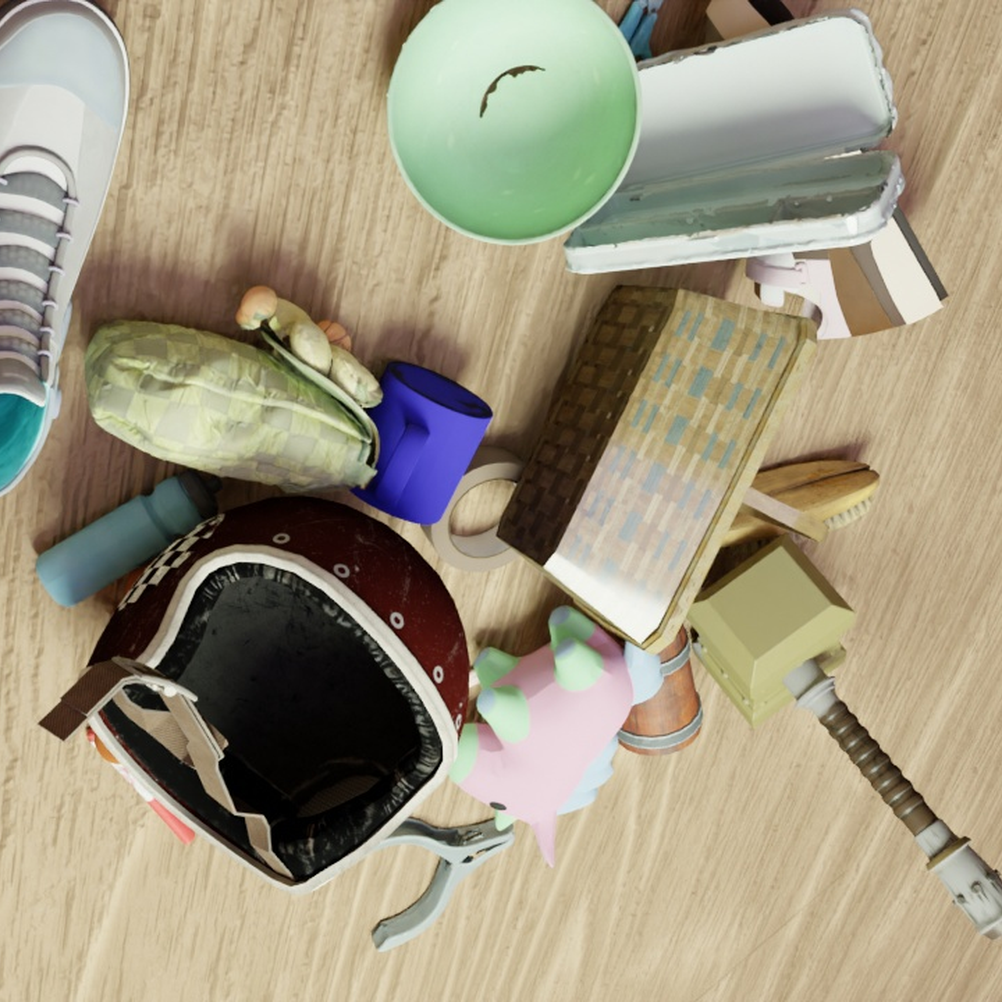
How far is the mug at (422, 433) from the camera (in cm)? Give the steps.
Edges: (445, 376), (386, 513)
Real span across the view ≈ 10.0 cm
Apparent span = √((445 - 386)² + (513 - 376)²) = 149 px
Focal length ≈ 1280 px
Distance = focal length · real span / apparent span = 1280 · 10.0 / 149 = 85.9 cm
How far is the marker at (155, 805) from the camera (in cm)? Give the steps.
Edges: (84, 733), (193, 841)
Real span across the view ≈ 11.7 cm
Apparent span = √((193 - 84)² + (841 - 733)²) = 153 px
Distance = focal length · real span / apparent span = 1280 · 11.7 / 153 = 97.9 cm
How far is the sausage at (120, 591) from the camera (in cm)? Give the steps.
Edges: (131, 570), (102, 759)
Real span across the view ≈ 13.4 cm
Apparent span = √((131 - 102)² + (759 - 570)²) = 191 px
Distance = focal length · real span / apparent span = 1280 · 13.4 / 191 = 89.8 cm
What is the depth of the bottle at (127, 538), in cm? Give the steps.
Edges: (43, 589), (220, 481)
Real span across the view ≈ 13.6 cm
Apparent span = √((220 - 43)² + (589 - 481)²) = 207 px
Distance = focal length · real span / apparent span = 1280 · 13.6 / 207 = 84.1 cm
